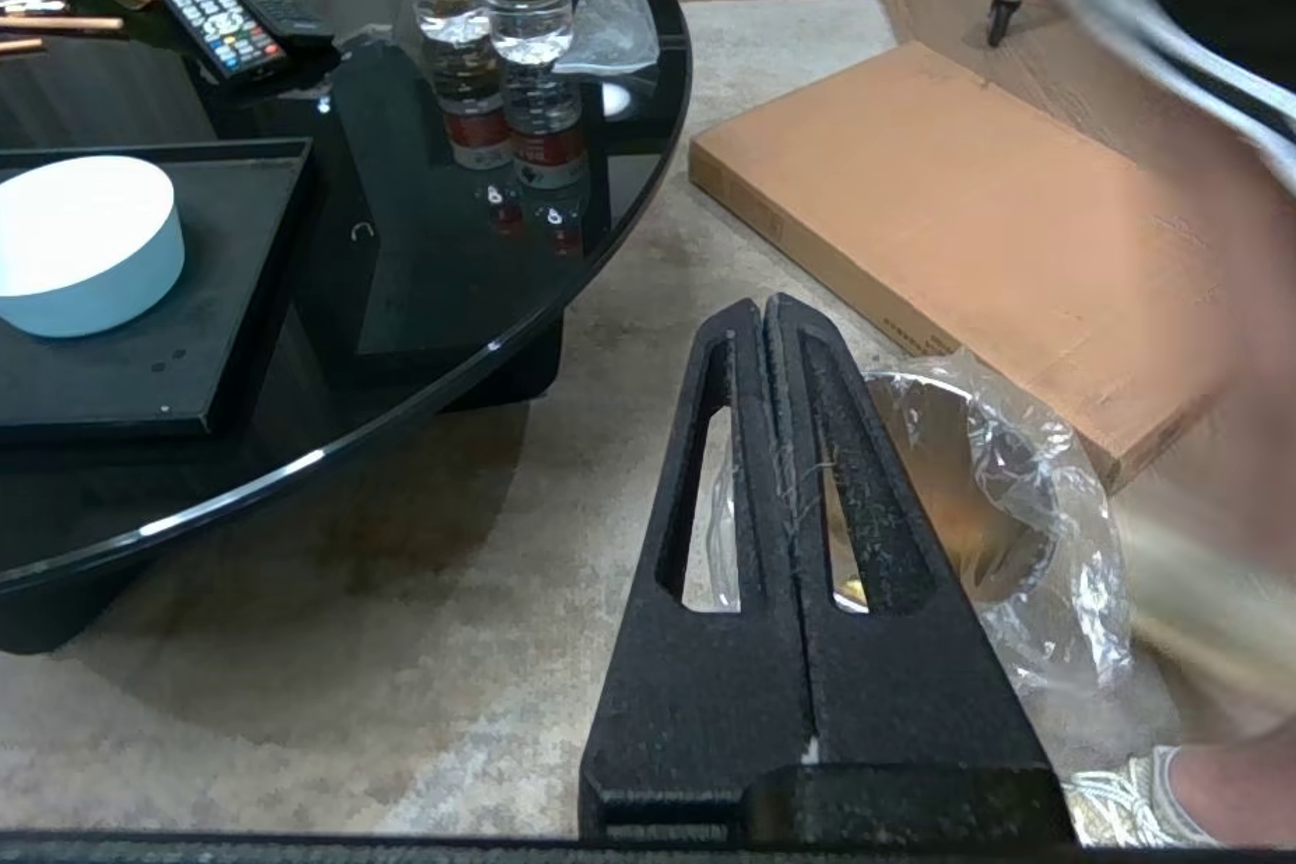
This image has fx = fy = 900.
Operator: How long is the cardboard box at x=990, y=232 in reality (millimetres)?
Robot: 689 millimetres
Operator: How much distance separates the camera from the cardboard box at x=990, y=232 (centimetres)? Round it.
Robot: 112 centimetres
